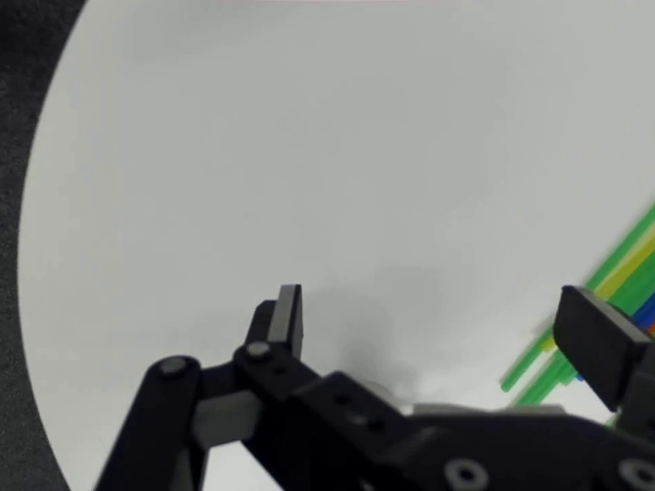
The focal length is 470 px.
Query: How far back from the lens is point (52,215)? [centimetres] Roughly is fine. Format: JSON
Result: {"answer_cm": 45}
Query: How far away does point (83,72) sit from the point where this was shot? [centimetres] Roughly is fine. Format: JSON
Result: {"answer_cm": 41}
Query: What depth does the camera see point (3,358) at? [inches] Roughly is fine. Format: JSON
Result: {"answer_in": 61}
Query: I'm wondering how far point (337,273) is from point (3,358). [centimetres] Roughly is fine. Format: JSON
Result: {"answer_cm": 158}
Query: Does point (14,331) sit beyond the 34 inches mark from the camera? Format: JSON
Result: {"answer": true}
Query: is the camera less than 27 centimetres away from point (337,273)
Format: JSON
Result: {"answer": false}
